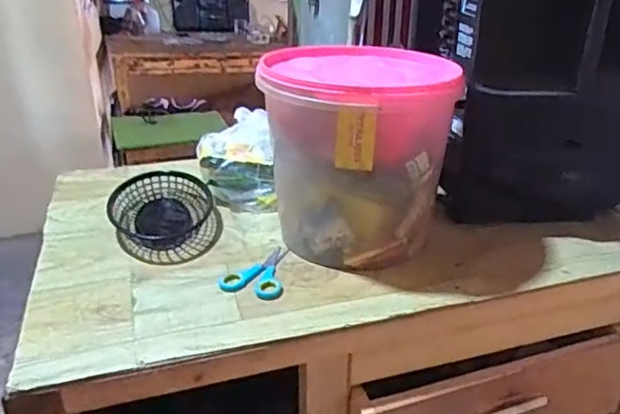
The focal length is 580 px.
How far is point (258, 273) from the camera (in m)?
0.74
